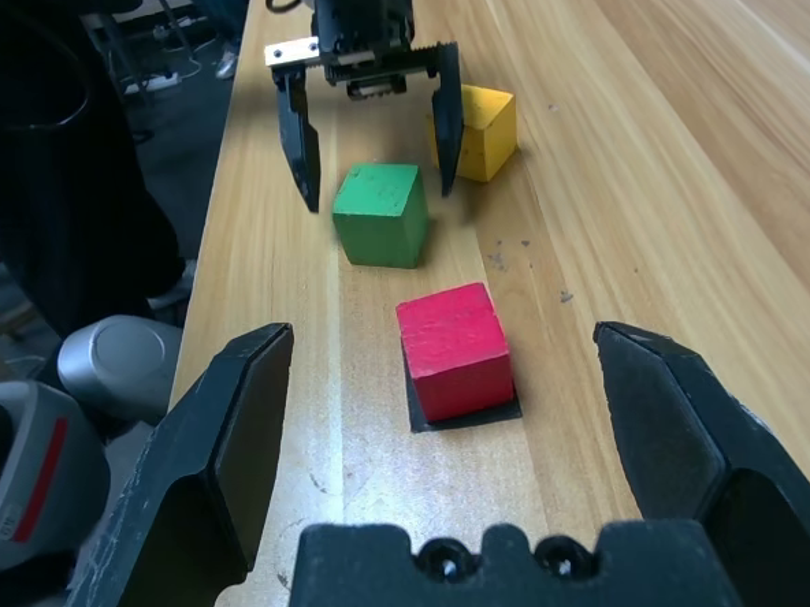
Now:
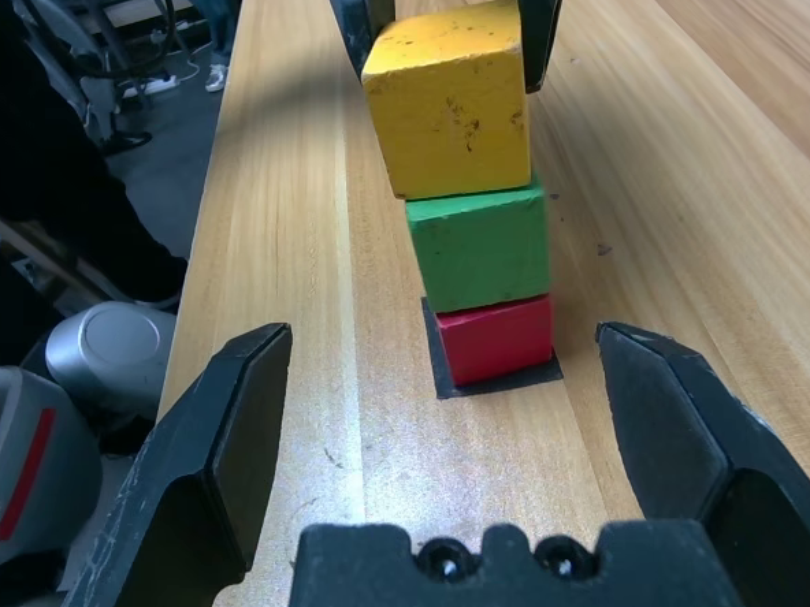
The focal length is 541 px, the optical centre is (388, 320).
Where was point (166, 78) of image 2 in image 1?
[168, 75]
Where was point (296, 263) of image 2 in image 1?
[290, 299]
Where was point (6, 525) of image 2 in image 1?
[23, 528]
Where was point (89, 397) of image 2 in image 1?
[98, 406]
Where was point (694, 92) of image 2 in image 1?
[658, 145]
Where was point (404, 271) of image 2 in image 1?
[387, 311]
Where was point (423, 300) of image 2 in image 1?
[402, 339]
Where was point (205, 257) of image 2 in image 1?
[208, 290]
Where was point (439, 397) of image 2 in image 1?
[413, 430]
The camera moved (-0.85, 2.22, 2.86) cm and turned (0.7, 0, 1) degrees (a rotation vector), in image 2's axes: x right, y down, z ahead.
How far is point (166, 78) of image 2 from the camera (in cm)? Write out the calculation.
Same point in image 1: (168, 75)
Lens distortion: small
Corrected for the turn = (168, 75) rotated by (-0.7, 0, -1) degrees = (165, 87)
Disparity in y = 87 - 78 = 9 px, too small to triangulate
Estimated depth ≈ 233.1 cm
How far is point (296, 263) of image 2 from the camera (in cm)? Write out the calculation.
Same point in image 1: (290, 299)
Lens distortion: small
Corrected for the turn = (290, 299) rotated by (-0.7, 0, -1) degrees = (290, 307)
Disparity in y = 307 - 263 = 44 px
Pixels from centre = 307 - 320 = -13 px
Depth = (focal length · move down - pixels from centre · move ahead) / disparity = (541 · 2.22 - (-13) · 2.86) / 44 = (1201.02 - (-37.18)) / 44 = 1238.2 / 44 = 28.1 cm
